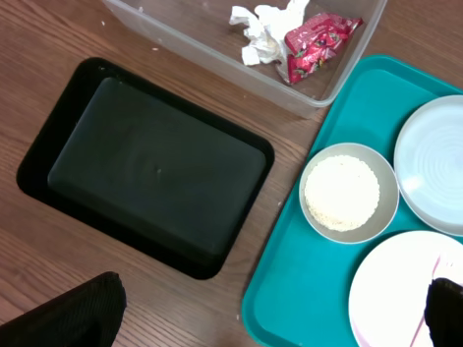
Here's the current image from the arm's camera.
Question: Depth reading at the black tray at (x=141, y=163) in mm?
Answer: Estimated at 419 mm.

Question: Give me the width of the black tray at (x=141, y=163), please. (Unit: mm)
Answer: Maybe 272 mm.

